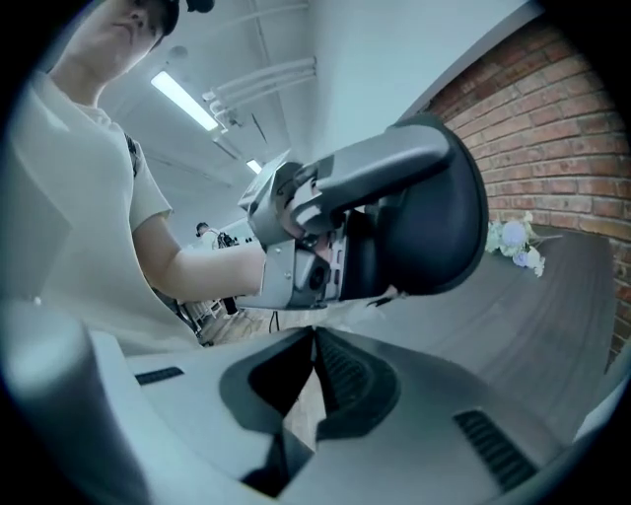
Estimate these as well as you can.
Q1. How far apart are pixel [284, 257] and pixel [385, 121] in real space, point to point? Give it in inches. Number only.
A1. 45.8

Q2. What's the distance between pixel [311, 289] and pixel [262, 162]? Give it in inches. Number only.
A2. 169.9

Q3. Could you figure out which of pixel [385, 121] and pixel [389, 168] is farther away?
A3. pixel [385, 121]

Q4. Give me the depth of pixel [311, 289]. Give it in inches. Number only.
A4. 4.4

